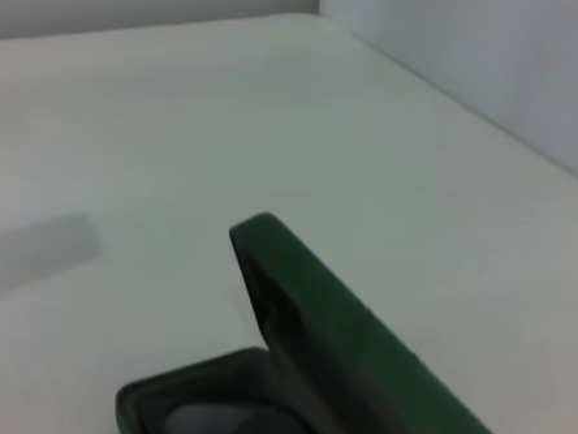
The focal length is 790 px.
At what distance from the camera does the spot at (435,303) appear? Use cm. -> 39.4 cm
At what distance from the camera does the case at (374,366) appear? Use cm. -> 21.7 cm
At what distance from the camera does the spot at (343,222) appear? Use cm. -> 45.4 cm
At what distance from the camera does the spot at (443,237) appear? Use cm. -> 44.7 cm
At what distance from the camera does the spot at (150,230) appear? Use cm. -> 43.3 cm
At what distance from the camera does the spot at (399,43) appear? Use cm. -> 66.3 cm
